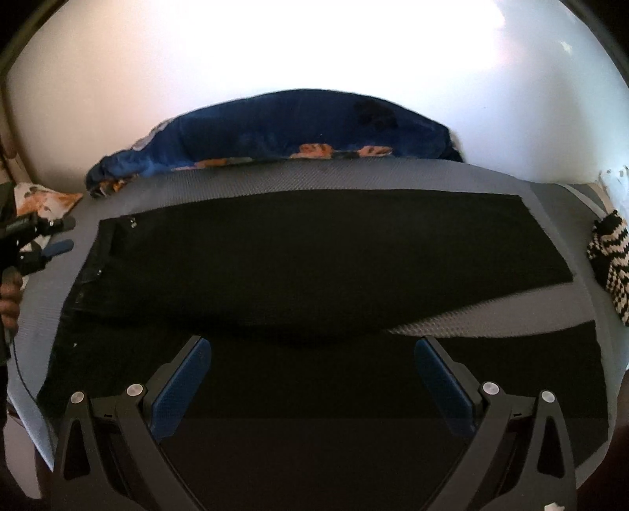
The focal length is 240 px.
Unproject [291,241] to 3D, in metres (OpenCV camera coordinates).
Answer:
(-0.023, -0.029, 0.269)

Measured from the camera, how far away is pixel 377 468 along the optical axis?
129 mm

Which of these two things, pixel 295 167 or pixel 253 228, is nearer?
pixel 253 228

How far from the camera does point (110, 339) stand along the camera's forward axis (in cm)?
19.5

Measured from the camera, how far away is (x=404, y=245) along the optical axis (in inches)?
10.20

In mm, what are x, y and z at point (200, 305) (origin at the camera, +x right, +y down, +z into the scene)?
(-110, 37, 218)

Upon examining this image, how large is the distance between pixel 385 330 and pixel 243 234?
0.191 meters

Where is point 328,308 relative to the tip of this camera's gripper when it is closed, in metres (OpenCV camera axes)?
(0.013, 0.000, 0.086)

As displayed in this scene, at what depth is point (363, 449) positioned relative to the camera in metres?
0.141

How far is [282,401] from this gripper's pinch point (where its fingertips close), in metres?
0.077

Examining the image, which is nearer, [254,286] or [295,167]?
[254,286]

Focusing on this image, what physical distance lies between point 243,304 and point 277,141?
0.894ft

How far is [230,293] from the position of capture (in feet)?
0.741

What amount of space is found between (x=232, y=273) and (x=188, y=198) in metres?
0.202

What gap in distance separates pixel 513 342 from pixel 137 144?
686 millimetres

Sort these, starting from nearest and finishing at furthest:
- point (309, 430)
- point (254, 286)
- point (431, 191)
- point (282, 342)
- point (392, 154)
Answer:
point (309, 430)
point (282, 342)
point (254, 286)
point (431, 191)
point (392, 154)

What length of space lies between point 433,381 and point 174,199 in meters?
0.425

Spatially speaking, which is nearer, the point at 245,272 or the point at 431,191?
the point at 245,272

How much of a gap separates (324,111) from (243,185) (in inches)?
6.91

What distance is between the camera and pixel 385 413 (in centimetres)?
15.7

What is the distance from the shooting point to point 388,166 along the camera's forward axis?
366 mm

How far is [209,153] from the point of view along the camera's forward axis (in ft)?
1.193

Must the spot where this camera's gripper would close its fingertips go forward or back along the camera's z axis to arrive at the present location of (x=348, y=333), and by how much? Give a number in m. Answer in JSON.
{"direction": "forward", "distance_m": 0.071}

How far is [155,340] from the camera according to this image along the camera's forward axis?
197 mm

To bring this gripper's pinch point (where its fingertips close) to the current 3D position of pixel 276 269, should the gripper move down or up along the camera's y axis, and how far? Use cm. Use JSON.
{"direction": "up", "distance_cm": 3.4}

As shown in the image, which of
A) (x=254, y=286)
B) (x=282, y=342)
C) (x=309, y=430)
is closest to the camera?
(x=309, y=430)

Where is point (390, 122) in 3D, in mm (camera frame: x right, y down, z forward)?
(127, -238, 332)
